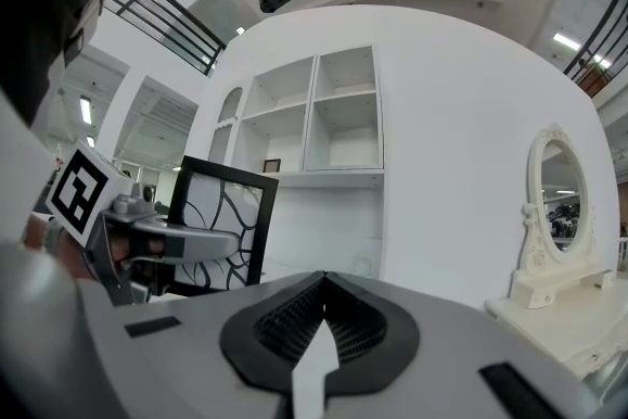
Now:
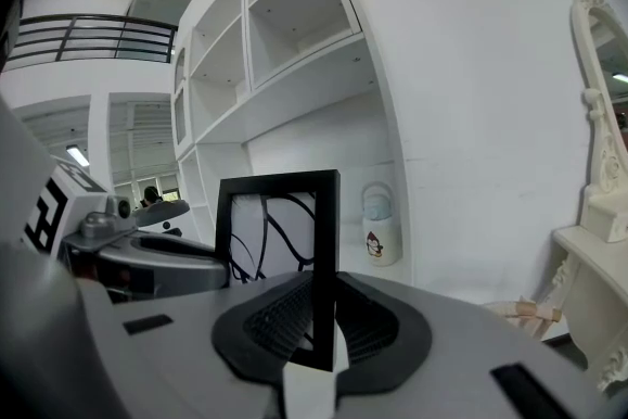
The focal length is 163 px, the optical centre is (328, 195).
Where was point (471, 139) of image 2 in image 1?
[430, 234]
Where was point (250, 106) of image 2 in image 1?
[294, 177]
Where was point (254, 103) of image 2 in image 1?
[299, 177]
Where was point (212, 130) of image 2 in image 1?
hidden
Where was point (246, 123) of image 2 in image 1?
[281, 181]
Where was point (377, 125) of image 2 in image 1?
[372, 211]
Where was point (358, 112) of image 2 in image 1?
[361, 199]
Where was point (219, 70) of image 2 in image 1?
[267, 125]
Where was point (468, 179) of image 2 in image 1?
[423, 259]
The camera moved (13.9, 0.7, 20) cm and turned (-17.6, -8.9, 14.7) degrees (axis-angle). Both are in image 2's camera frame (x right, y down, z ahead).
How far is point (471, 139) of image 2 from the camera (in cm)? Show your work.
Same point in image 1: (430, 234)
Lens distortion: too large to triangulate
Depth by eye ≈ 34.2 cm
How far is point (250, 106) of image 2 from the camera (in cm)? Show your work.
Same point in image 1: (294, 177)
Lens distortion: too large to triangulate
Depth by eye ≈ 39.1 cm
